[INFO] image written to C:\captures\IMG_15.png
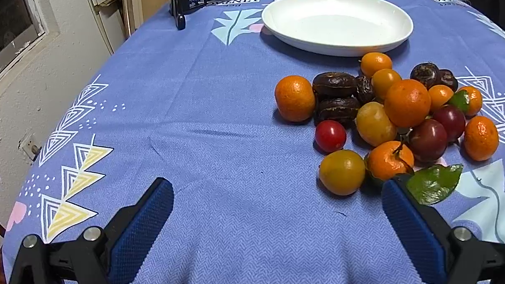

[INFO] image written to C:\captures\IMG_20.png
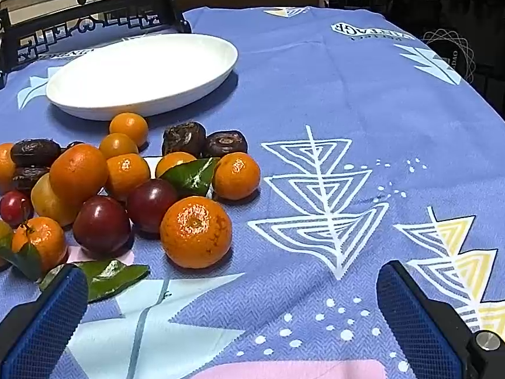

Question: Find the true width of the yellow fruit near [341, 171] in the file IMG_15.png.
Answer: 37 mm.

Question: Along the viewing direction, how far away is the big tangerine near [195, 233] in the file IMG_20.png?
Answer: 211 mm.

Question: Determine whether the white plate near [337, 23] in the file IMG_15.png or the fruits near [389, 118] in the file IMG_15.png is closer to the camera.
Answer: The fruits.

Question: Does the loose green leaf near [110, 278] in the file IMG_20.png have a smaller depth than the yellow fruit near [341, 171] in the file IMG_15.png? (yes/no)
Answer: No.

